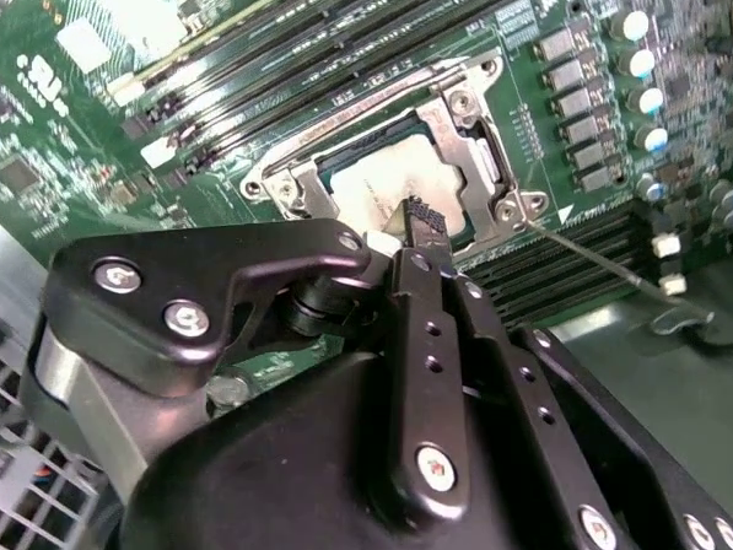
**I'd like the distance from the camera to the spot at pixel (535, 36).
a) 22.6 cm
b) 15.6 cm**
b

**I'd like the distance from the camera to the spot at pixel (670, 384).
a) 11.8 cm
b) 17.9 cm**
b

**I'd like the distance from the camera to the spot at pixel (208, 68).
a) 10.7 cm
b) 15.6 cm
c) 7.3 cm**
b

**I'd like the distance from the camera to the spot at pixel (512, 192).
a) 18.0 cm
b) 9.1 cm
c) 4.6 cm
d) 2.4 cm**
a

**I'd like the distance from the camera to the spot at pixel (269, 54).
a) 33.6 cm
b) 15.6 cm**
b

